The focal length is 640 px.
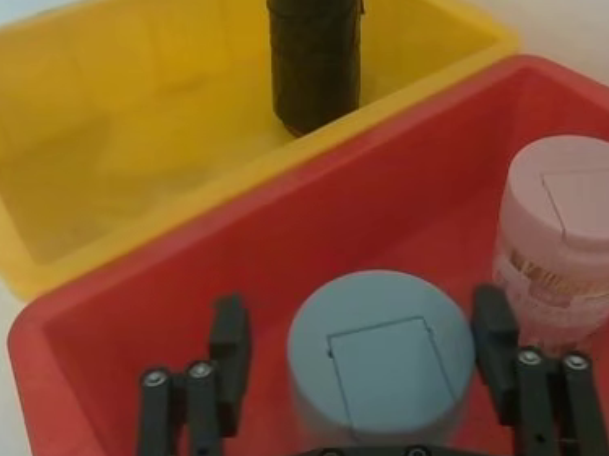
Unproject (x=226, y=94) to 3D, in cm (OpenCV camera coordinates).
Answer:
(-4.6, -7.9, 37.4)

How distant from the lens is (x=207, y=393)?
0.146m

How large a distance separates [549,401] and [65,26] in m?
0.289

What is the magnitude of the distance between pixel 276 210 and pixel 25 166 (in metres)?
0.183

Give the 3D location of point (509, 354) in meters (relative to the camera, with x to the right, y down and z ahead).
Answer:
(0.050, 0.031, 0.156)

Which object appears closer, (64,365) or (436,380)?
(436,380)

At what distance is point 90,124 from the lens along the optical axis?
1.184ft

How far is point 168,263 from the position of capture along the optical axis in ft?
0.692

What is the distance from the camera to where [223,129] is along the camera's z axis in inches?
13.99

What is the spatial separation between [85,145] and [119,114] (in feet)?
0.093

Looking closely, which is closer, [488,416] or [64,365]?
[64,365]

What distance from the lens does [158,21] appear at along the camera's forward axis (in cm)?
34.7

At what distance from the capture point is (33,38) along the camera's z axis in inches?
12.49

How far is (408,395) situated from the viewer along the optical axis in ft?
0.518

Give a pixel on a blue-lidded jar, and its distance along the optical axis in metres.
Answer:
[379,356], 0.163 metres

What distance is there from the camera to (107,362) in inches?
8.53

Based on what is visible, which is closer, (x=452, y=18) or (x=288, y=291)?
(x=288, y=291)

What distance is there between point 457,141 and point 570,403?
0.152 m
